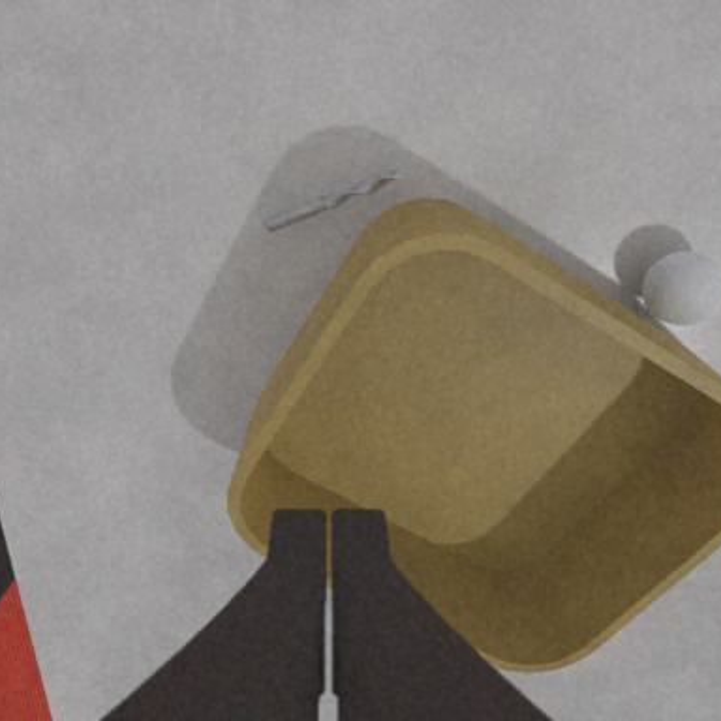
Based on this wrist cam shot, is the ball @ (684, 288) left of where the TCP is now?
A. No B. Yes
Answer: A. No
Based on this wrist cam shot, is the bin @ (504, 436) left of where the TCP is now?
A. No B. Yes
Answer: A. No
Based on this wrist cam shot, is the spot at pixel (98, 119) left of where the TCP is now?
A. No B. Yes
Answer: B. Yes
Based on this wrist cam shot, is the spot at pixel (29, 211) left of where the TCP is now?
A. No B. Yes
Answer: B. Yes
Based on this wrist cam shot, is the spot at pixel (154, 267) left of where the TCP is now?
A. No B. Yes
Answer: B. Yes
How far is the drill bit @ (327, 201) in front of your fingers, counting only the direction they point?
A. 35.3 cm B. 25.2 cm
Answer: B. 25.2 cm
